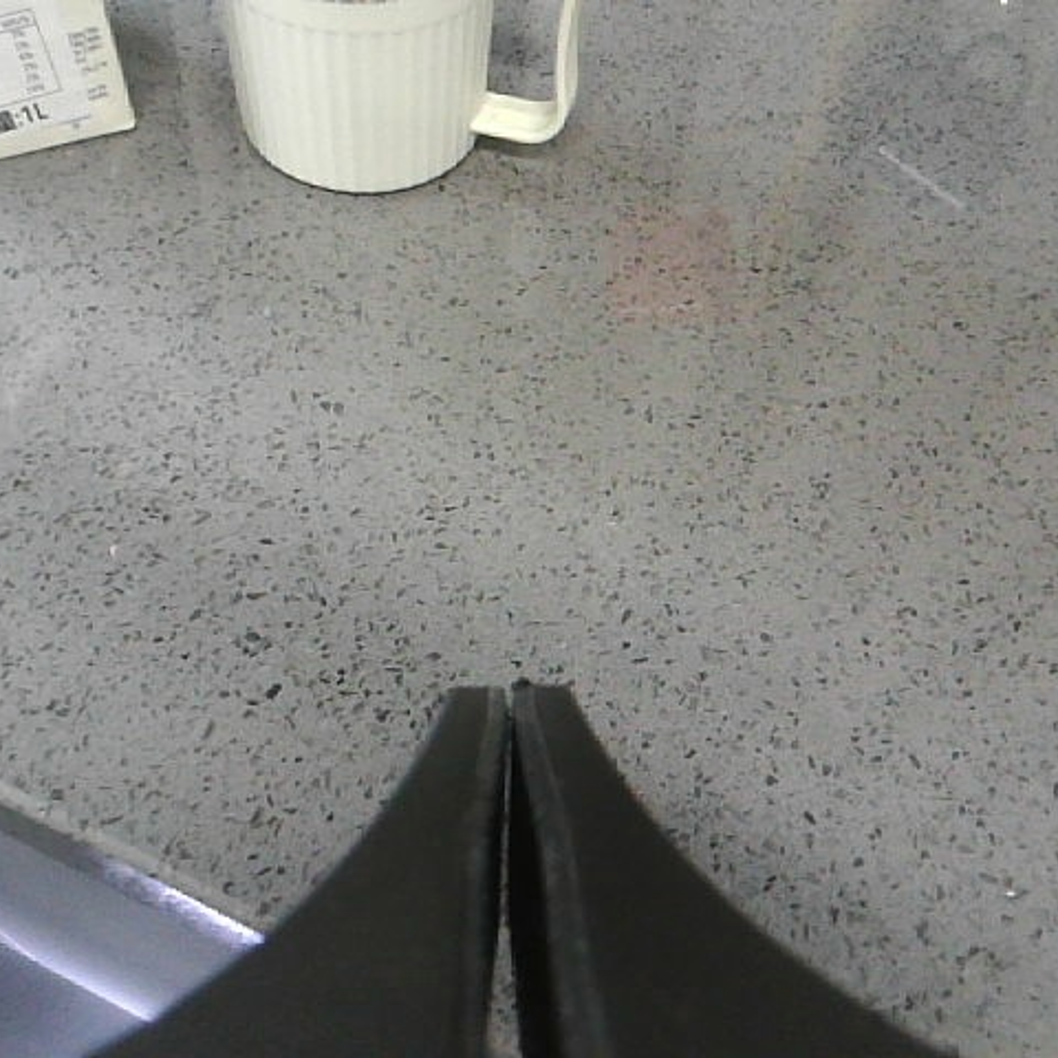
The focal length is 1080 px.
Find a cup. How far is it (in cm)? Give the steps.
Pixel: (360, 76)
Edge pixels: (236, 96), (574, 96)
Size in pixels = 574 − 236 = 338 px
True size ≈ 9.9 cm
Depth = focal length × true size / size in pixels = 1080 × 9.9 / 338 = 31.6 cm
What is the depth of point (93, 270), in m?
0.301
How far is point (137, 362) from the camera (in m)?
0.284
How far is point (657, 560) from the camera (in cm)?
26.1
